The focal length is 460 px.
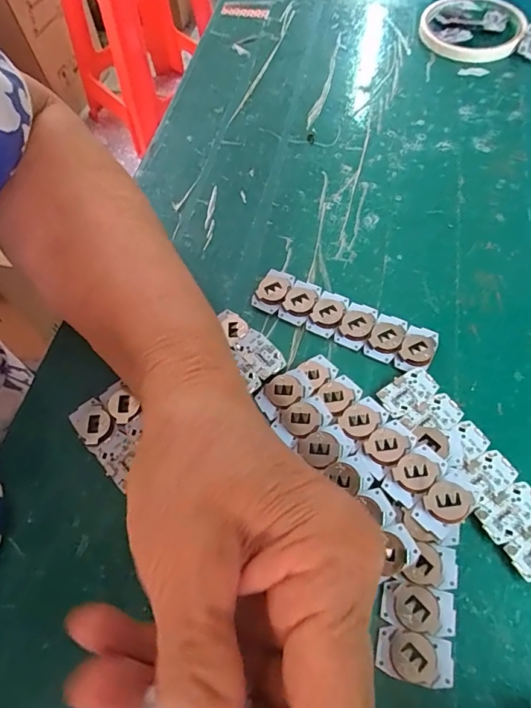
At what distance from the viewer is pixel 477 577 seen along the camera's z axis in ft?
0.652

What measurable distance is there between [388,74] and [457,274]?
21.2 centimetres

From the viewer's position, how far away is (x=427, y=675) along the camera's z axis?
177 millimetres

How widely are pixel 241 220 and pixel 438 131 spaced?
167mm

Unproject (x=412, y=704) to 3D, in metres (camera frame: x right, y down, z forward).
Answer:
(0.059, 0.140, 0.177)

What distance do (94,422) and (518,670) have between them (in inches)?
8.74

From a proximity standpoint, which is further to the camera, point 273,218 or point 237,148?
point 237,148

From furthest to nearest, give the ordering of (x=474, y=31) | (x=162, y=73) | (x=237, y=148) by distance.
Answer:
(x=162, y=73), (x=474, y=31), (x=237, y=148)

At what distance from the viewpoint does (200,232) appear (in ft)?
1.016

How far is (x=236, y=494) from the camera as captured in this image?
12.8cm

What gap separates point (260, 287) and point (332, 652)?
20.0 cm

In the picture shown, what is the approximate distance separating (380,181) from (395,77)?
0.124m

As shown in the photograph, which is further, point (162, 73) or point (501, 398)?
point (162, 73)

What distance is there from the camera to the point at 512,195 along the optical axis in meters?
0.312

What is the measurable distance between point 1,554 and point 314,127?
1.127 feet

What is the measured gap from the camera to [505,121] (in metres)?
0.350

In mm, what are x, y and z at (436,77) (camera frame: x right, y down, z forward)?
(141, -228, 382)

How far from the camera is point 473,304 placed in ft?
0.888

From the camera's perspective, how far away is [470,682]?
0.181 meters

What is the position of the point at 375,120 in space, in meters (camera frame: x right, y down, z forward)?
(0.085, -0.181, 0.359)

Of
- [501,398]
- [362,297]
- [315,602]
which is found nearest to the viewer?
[315,602]

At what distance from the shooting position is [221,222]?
1.029 feet

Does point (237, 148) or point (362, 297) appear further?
point (237, 148)
